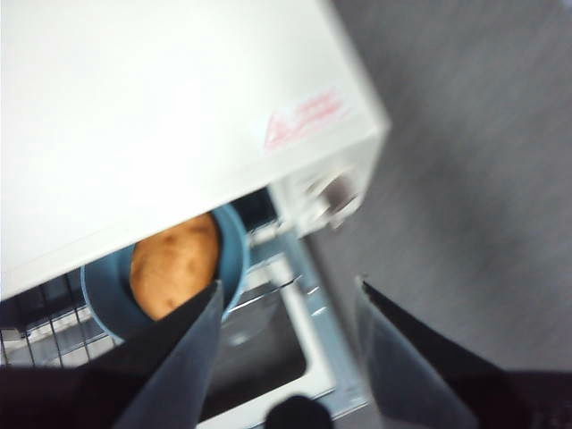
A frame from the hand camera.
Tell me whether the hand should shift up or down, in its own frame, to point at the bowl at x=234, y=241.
Move down.
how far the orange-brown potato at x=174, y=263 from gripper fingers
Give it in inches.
The orange-brown potato at x=174, y=263 is 6.4 in away.
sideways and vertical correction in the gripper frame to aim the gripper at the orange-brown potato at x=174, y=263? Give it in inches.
Move 3.2 in left and 2.3 in down.
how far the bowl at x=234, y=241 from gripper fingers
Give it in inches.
The bowl at x=234, y=241 is 6.2 in away.
